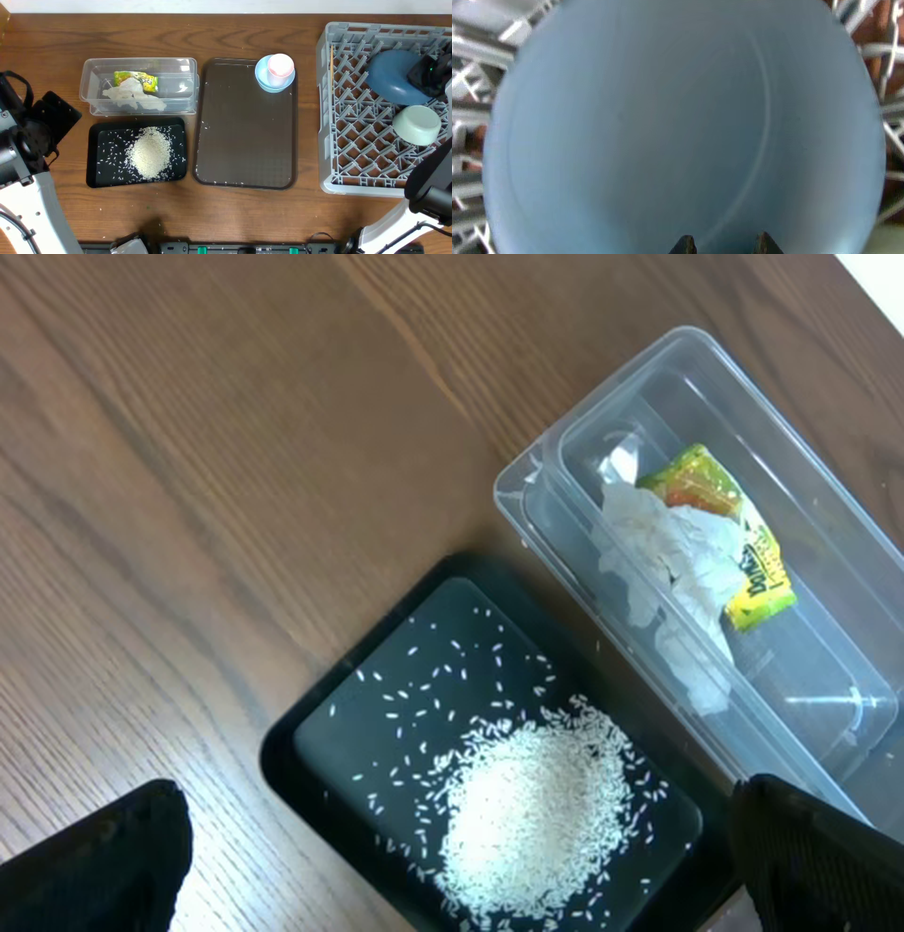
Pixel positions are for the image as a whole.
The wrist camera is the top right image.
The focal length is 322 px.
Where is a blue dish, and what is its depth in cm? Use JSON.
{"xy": [672, 116], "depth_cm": 12.0}
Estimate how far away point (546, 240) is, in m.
0.13
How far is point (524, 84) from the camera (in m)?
0.14
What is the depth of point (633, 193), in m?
0.12
